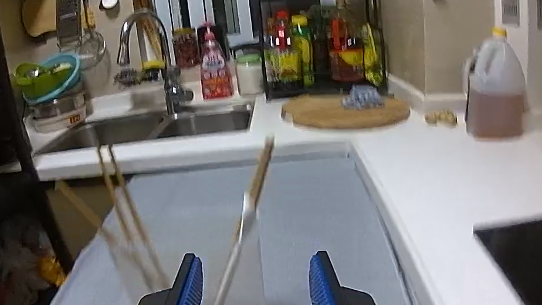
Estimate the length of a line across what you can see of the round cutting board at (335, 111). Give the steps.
Real size ≈ 33.9 cm
Edge pixels: (281, 110), (409, 114)
Size in the image = sqrt((409 - 281)^2 + (114 - 110)^2) = 128 px
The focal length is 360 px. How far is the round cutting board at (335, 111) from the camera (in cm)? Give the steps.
Depth = focal length * real size / size in the image = 360 * 33.9 / 128 = 95.3 cm
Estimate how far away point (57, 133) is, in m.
1.163
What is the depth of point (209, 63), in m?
1.210
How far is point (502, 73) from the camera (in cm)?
61.1
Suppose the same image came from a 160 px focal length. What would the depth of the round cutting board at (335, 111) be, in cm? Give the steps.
Depth = focal length * real size / size in the image = 160 * 33.9 / 128 = 42.4 cm
